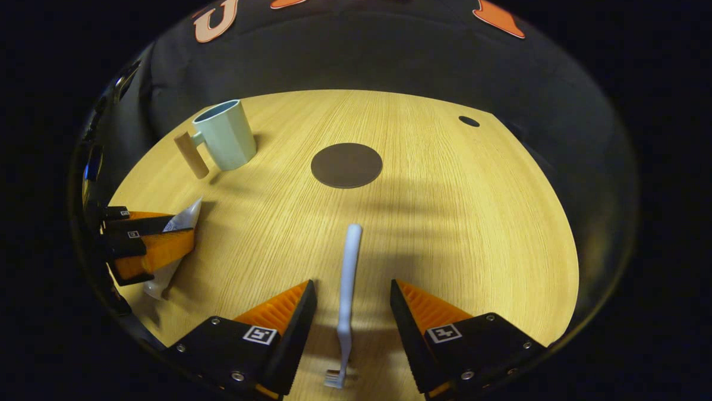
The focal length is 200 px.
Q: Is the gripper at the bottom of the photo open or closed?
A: The gripper is open, with a gap between its two fingers.
Q: Determine whether the pale toothbrush at [346, 273] is positioned farther from the camera than the light blue cup at [229, 137].
A: no
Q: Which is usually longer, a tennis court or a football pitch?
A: A football pitch is usually much longer than a tennis court.
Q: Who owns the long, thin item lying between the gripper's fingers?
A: The photo can't tell me that.
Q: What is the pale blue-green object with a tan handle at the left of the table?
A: It is a mug.
Q: What distance is the spot at [295, 172] from the camera at? Answer in centimeters.
A: Maybe 22.8 cm.
